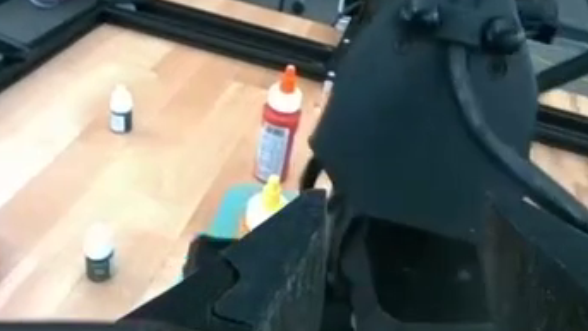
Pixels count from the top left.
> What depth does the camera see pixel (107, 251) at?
418 mm or so.
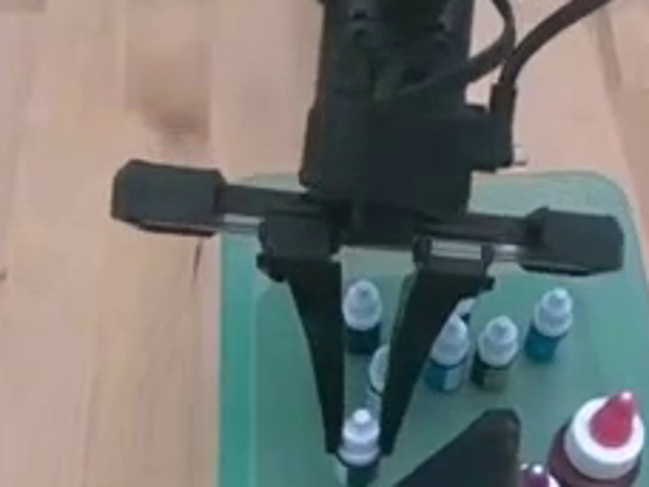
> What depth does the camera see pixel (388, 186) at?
332 mm or so.
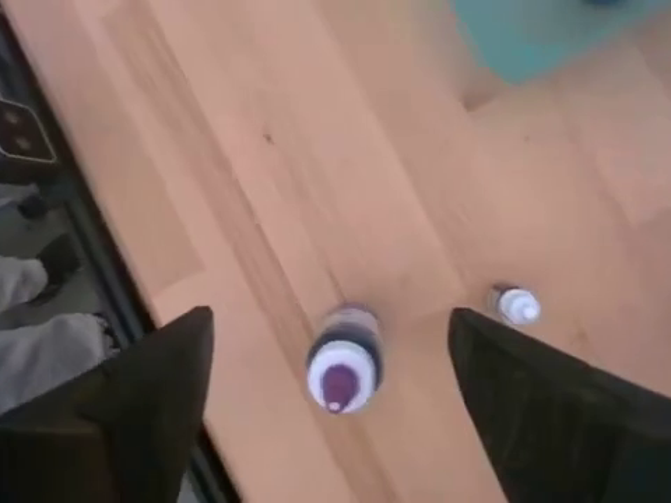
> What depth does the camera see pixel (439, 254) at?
277 mm or so.
